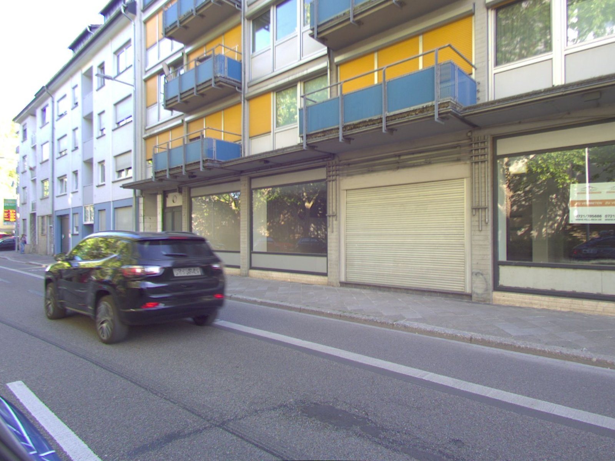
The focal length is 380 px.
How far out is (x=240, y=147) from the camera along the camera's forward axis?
13322 mm

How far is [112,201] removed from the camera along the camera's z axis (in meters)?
21.4

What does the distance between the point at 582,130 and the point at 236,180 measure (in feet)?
33.6

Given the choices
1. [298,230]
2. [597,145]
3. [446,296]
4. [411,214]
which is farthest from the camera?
[298,230]

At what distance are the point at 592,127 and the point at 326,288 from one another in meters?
6.78

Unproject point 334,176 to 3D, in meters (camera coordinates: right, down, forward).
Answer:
(0.75, -1.44, 10.44)

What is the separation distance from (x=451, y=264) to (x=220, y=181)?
9113mm

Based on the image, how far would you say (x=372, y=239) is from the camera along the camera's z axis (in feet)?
32.0

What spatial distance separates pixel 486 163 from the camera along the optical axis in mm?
7678

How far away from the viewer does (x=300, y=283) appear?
11.5m

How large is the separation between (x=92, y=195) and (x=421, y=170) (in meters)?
21.8

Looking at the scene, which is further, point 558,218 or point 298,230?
point 298,230

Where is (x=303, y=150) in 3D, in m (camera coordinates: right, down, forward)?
(-0.10, -2.02, 10.00)

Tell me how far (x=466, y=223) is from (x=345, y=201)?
10.8 ft

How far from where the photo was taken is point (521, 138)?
7.33 metres

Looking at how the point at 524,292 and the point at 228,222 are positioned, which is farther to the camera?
the point at 228,222

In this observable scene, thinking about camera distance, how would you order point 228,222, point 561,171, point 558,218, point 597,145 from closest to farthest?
point 597,145 < point 561,171 < point 558,218 < point 228,222

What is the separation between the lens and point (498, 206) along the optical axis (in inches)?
303

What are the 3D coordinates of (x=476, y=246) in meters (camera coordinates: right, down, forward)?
(3.52, 0.33, 7.85)

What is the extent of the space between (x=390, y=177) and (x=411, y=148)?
0.86m

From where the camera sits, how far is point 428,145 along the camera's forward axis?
8.68m

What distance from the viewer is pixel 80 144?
1001 inches

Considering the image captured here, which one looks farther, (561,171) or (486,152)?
(561,171)
